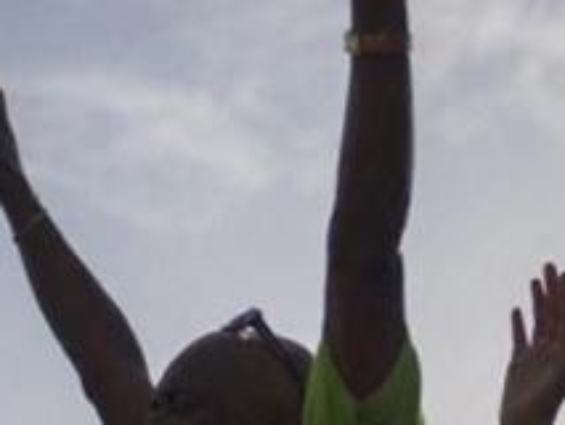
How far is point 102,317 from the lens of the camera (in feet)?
15.8

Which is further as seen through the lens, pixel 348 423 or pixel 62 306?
pixel 62 306

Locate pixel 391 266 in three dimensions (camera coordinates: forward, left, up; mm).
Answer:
(3237, -209, -105)

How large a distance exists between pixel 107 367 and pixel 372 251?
165 cm

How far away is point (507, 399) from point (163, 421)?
108 cm

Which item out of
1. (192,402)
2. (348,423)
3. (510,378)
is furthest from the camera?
(510,378)

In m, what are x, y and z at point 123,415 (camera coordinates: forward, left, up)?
(4.53, 0.43, -0.55)

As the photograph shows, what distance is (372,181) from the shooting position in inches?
126

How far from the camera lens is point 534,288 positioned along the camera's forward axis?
4.58m

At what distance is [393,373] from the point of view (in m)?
3.19

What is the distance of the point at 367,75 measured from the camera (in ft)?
10.8

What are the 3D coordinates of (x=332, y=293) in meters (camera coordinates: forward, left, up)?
(3.22, -0.10, -0.15)

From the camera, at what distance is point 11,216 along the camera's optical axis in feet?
17.2

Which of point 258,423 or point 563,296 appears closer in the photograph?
point 258,423

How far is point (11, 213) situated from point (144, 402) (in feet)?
3.17

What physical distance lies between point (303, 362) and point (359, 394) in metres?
0.71

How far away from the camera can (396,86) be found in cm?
328

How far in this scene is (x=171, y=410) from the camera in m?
3.75

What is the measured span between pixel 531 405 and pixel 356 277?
1307 millimetres

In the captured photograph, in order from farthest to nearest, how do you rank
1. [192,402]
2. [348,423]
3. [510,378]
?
1. [510,378]
2. [192,402]
3. [348,423]

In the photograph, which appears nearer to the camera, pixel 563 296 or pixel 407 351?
pixel 407 351

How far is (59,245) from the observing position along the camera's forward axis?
508 cm

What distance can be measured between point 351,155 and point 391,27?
0.95 feet
